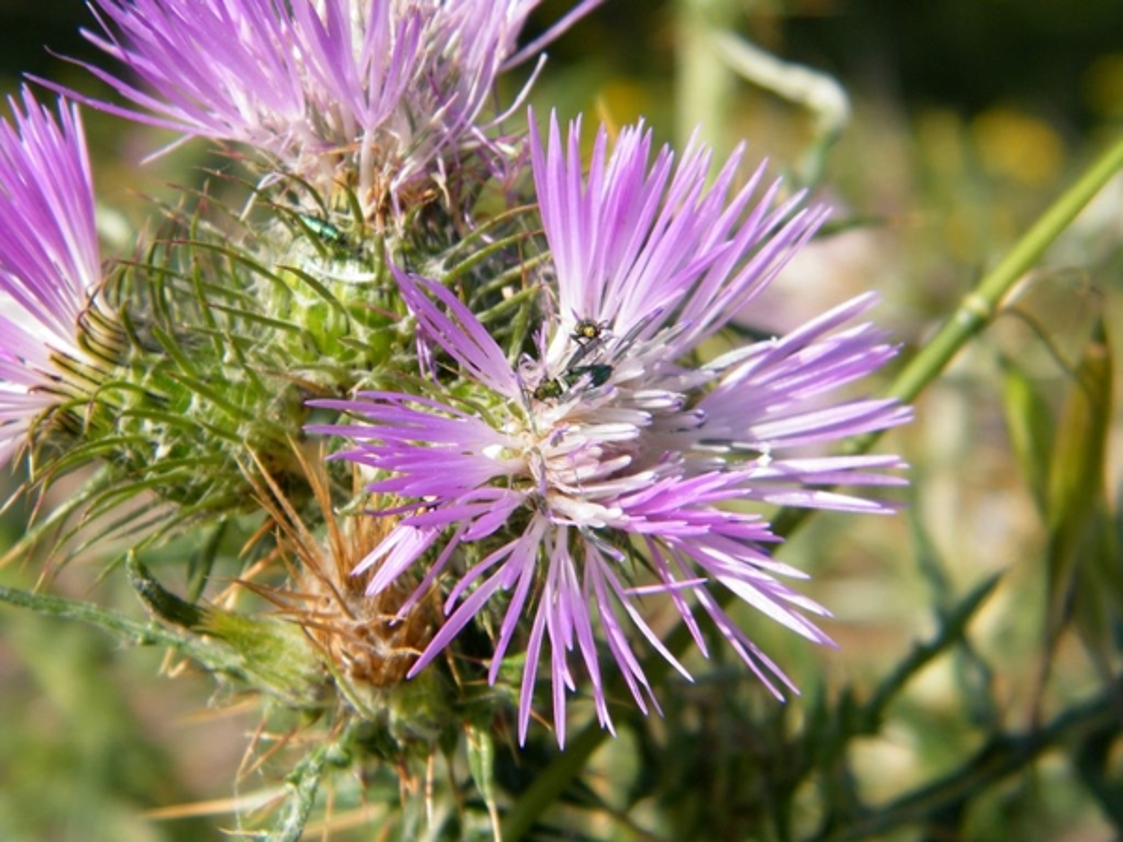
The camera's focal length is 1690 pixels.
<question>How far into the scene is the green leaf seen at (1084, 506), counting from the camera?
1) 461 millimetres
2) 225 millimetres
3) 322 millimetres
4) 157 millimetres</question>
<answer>4</answer>
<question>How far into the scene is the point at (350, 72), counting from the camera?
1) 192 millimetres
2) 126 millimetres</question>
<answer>2</answer>
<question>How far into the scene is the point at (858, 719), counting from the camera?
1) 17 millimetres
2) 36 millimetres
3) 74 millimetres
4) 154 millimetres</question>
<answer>4</answer>
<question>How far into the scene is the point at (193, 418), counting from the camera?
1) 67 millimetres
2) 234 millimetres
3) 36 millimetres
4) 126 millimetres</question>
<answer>4</answer>
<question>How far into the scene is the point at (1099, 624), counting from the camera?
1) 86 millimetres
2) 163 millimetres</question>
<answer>2</answer>
